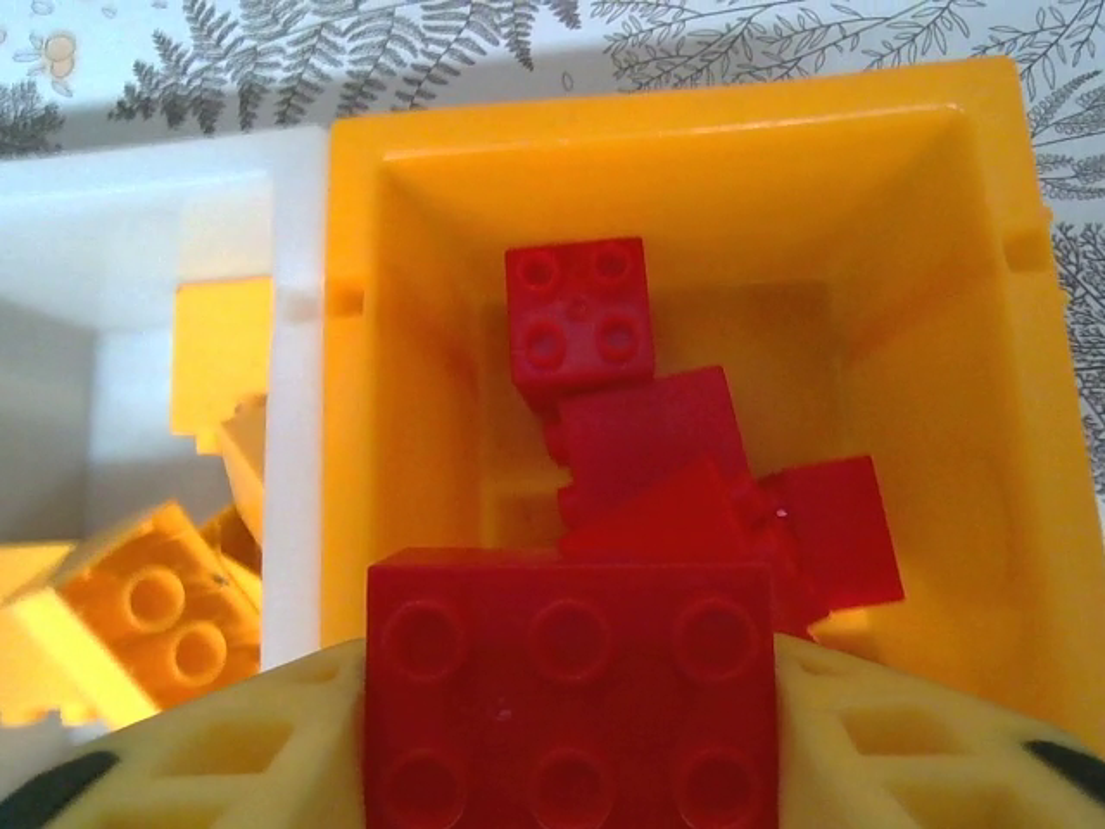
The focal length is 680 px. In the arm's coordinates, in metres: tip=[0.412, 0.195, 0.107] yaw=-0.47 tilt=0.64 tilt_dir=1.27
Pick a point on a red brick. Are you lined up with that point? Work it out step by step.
Red brick: pixel (570, 667)
Going straight down, the gripper lands at: (566, 670)
Offset right in the picture ≈ 0.004 m
Offset up in the picture ≈ 0.004 m
Picture right, in the arm's axes = (cos(yaw), sin(yaw)) = (cos(-0.47), sin(-0.47)) = (0.892, -0.453)
Picture up, in the arm's axes = (-sin(yaw), cos(yaw)) = (0.453, 0.892)
Move = offset right × picture right + offset up × picture up = 0.004 × (0.892, -0.453) + 0.004 × (0.453, 0.892) = (0.005, 0.002) m
Goal = tip + move = (0.412, 0.195) + (0.005, 0.002) = (0.417, 0.197) m
Length of the move = √(0.005² + 0.002²) = 0.005 m
Lined up (within 0.02 m)? 0.005 < 0.02, so yes
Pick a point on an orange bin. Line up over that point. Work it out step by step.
Orange bin: pixel (691, 173)
Going straight down, the gripper lands at: (566, 670)
Offset right in the picture ≈ 0.023 m
Offset up in the picture ≈ 0.085 m
Picture right, in the arm's axes = (cos(yaw), sin(yaw)) = (cos(-0.47), sin(-0.47)) = (0.892, -0.453)
Picture up, in the arm's axes = (-sin(yaw), cos(yaw)) = (0.453, 0.892)
Move = offset right × picture right + offset up × picture up = 0.023 × (0.892, -0.453) + 0.085 × (0.453, 0.892) = (0.059, 0.065) m
Goal = tip + move = (0.412, 0.195) + (0.059, 0.065) = (0.471, 0.260) m
Length of the move = √(0.059² + 0.065²) = 0.088 m
Lined up to begin with (within 0.02 m)? 0.088 ≥ 0.02, so no
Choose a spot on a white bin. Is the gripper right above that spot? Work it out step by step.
White bin: pixel (294, 346)
Going straight down, the gripper lands at: (566, 670)
Offset right in the picture ≈ -0.048 m
Offset up in the picture ≈ 0.052 m
Picture right, in the arm's axes = (cos(yaw), sin(yaw)) = (cos(-0.47), sin(-0.47)) = (0.892, -0.453)
Picture up, in the arm's axes = (-sin(yaw), cos(yaw)) = (0.453, 0.892)
Move = offset right × picture right + offset up × picture up = -0.048 × (0.892, -0.453) + 0.052 × (0.453, 0.892) = (-0.019, 0.068) m
Goal = tip + move = (0.412, 0.195) + (-0.019, 0.068) = (0.393, 0.263) m
Length of the move = √((-0.019)² + 0.068²) = 0.071 m
Lined up (within 0.02 m)? 0.071 ≥ 0.02, so no
